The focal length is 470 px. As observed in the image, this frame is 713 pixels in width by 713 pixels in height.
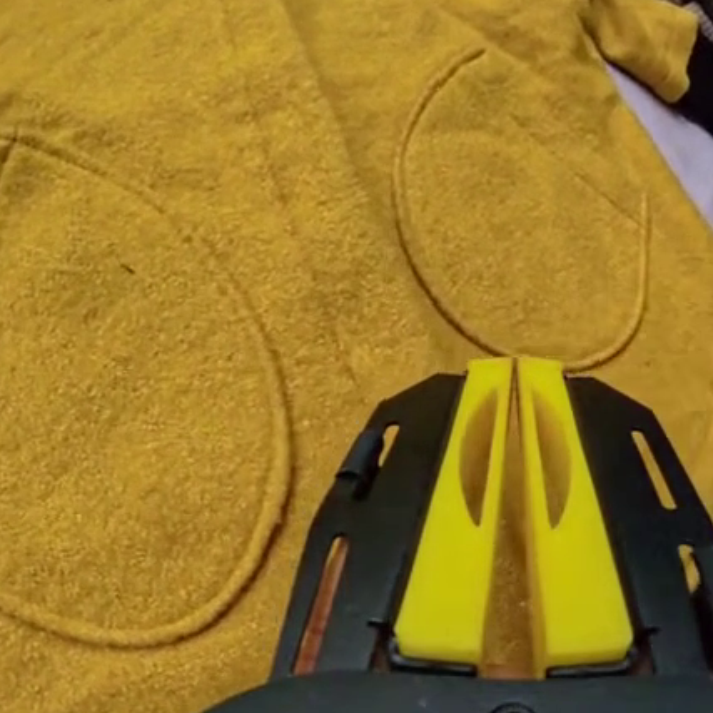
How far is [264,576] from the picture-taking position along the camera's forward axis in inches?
7.60

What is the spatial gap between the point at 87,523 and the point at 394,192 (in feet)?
0.752

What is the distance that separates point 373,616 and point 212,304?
0.180m

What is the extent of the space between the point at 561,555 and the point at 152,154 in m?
0.259

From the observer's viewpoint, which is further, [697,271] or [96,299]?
[697,271]

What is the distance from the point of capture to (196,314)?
0.218 metres

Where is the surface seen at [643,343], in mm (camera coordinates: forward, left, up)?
(280, -195, 11)

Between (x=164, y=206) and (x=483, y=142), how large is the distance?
206mm

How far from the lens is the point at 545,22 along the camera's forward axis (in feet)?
1.108

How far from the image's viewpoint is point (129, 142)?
0.758ft

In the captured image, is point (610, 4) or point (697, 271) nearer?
point (697, 271)

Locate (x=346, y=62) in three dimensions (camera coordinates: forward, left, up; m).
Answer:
(0.277, 0.017, 0.189)

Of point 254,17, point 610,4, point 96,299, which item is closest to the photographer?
point 96,299

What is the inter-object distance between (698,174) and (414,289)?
1.384 feet

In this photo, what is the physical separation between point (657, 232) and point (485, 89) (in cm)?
17.7

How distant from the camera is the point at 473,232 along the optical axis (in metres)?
0.271

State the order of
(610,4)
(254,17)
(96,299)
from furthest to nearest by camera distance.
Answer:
1. (610,4)
2. (254,17)
3. (96,299)

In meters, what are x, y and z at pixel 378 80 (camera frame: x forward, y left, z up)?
(0.281, -0.005, 0.179)

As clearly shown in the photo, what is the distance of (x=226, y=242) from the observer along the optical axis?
0.230 meters

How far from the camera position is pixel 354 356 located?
0.748 ft

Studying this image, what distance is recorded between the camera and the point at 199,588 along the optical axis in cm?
18.6

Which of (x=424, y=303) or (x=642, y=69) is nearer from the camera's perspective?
(x=424, y=303)

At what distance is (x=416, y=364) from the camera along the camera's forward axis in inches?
9.17
